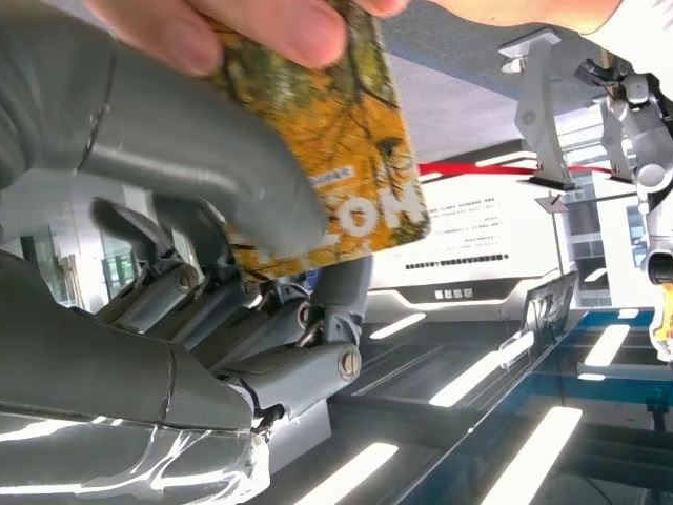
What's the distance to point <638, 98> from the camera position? 4.6 ft
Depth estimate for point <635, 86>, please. 4.7 ft
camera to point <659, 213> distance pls 4.6 ft
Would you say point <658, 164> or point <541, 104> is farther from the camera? point <541, 104>
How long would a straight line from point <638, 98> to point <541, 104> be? 5.7 ft
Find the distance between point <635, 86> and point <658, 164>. 0.8 ft
